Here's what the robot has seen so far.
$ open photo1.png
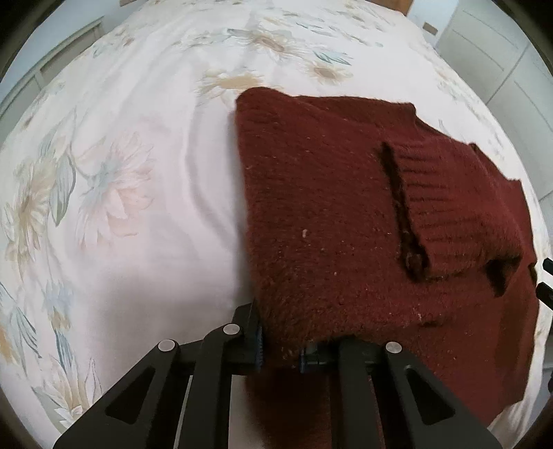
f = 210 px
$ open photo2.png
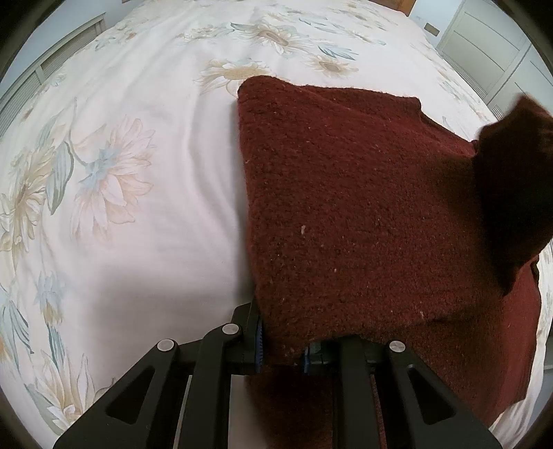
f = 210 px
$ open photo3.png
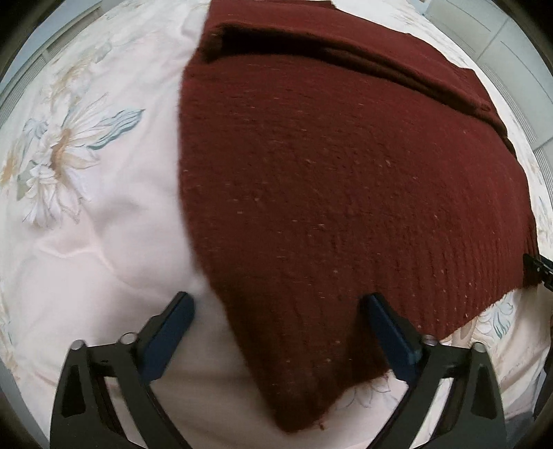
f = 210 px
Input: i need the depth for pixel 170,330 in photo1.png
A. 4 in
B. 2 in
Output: A. 4 in
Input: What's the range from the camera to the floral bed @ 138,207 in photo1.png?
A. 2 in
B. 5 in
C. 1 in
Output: B. 5 in
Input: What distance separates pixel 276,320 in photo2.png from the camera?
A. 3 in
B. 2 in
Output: A. 3 in
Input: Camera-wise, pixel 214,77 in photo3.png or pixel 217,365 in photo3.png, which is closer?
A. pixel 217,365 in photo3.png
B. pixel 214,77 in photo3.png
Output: A. pixel 217,365 in photo3.png
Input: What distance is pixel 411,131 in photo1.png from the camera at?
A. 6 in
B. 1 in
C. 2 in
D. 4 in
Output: A. 6 in
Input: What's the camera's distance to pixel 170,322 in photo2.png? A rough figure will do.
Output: 4 in
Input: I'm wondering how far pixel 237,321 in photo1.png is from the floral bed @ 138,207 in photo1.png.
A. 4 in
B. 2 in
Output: A. 4 in
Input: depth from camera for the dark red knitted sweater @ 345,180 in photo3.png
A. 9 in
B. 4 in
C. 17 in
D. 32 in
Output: B. 4 in
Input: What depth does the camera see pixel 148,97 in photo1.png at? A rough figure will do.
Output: 6 in
